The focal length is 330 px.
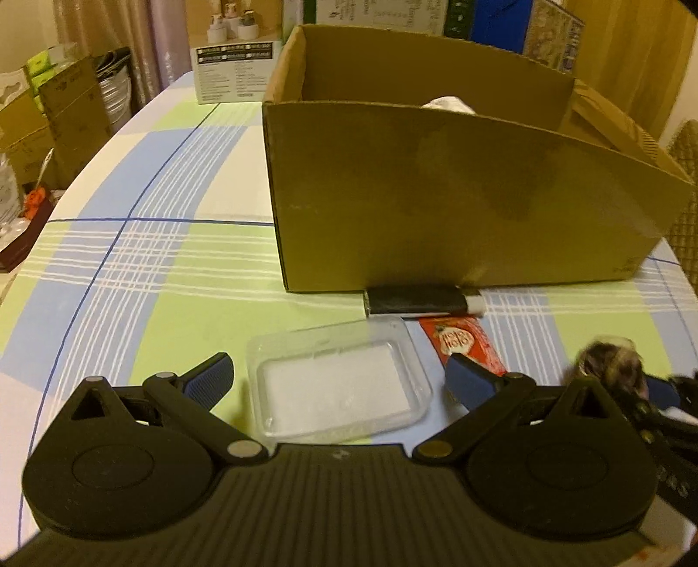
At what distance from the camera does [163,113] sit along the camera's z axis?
0.386 metres

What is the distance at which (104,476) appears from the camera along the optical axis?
0.135ft

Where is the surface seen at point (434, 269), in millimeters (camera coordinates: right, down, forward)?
(58, -5, 197)

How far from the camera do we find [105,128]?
932 mm

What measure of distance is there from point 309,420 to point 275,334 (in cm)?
5.7

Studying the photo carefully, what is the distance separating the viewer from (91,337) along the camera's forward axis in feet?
0.577

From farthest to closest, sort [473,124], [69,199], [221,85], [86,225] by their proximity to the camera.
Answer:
[221,85] → [69,199] → [86,225] → [473,124]

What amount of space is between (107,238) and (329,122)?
0.778ft

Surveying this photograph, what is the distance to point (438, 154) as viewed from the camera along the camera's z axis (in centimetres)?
13.0

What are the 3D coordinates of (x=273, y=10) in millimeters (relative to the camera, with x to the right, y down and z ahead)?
(-84, -332, 298)

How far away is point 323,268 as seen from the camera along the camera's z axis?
19.2 cm

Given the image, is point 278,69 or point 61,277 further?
point 61,277

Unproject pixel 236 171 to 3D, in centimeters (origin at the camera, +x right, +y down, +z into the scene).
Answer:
(-10.1, -10.2, 29.5)

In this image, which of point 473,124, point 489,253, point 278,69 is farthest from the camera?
point 489,253

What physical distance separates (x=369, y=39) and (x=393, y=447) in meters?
0.322

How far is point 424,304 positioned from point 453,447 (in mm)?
145

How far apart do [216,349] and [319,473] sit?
0.147m

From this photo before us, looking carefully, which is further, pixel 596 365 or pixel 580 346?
pixel 580 346

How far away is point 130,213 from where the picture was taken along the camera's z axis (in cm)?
25.5

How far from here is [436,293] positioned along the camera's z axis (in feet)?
0.679

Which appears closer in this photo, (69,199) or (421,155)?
(421,155)

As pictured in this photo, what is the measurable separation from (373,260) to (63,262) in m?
0.272

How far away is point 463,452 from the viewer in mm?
58
